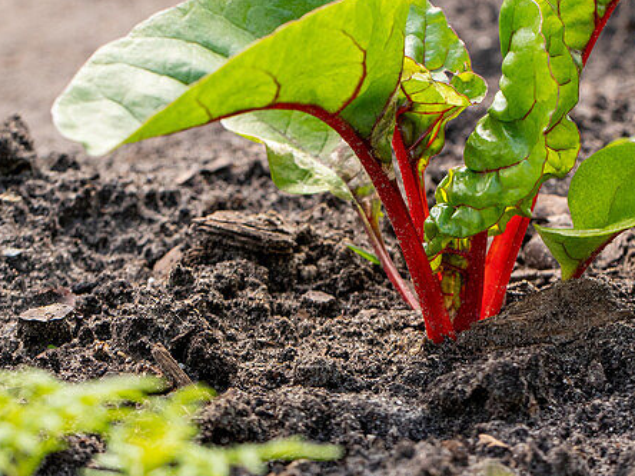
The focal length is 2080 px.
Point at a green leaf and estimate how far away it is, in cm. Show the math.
Position in the image: (243, 66)
Edges: (57, 100), (401, 45)
Span in pixels = √((401 − 57)² + (100 − 45)²) = 348 px
Actual span ≈ 9.5 cm
Distance from the camera = focal length × actual span ÷ span in pixels = 2080 × 9.5 ÷ 348 = 56.8 cm
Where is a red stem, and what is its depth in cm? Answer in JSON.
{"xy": [518, 225], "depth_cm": 65.6}
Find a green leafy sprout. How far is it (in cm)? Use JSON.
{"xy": [401, 49], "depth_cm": 58.1}
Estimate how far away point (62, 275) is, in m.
0.70
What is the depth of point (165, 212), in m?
0.74
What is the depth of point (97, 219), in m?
0.74
